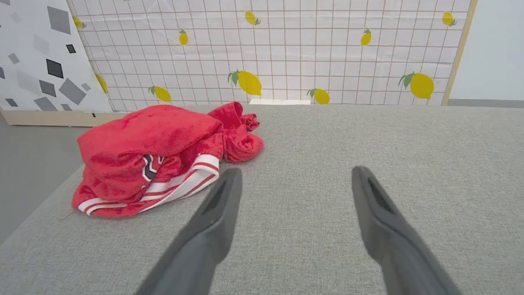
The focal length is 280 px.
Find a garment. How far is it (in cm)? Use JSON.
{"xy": [154, 151], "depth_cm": 26.3}
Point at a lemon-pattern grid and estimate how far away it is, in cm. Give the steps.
Pixel: (330, 32)
Opposite edges: (81, 35), (461, 35)
Span in the image = 461 − 81 = 380 px
Real span ≈ 122.5 cm
Depth = focal length × real span ÷ span in the image = 280 × 122.5 ÷ 380 = 90.3 cm
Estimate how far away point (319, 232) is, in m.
0.25
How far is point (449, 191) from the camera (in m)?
0.28
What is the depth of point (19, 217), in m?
0.77
